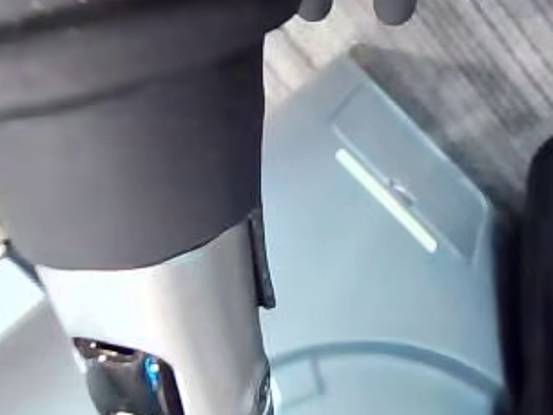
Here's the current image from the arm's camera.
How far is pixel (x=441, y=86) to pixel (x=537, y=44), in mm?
88
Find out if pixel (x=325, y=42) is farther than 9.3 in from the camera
yes
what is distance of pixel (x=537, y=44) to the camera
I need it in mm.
441
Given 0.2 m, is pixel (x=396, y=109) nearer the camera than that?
no
